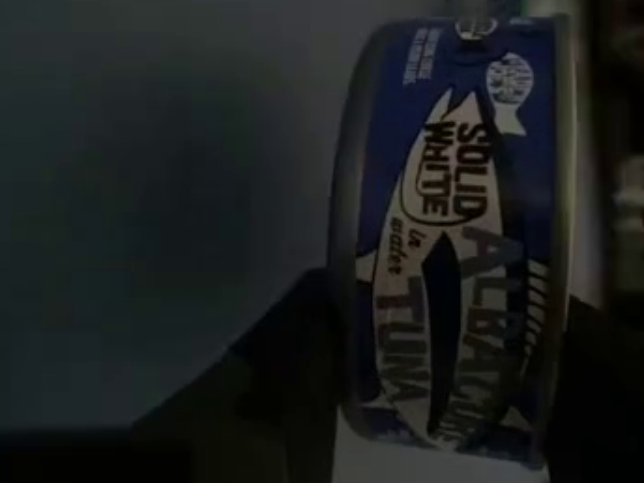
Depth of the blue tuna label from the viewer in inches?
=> Its depth is about 3.2 inches.
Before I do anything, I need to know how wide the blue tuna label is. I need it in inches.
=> I'd say 1.2 inches.
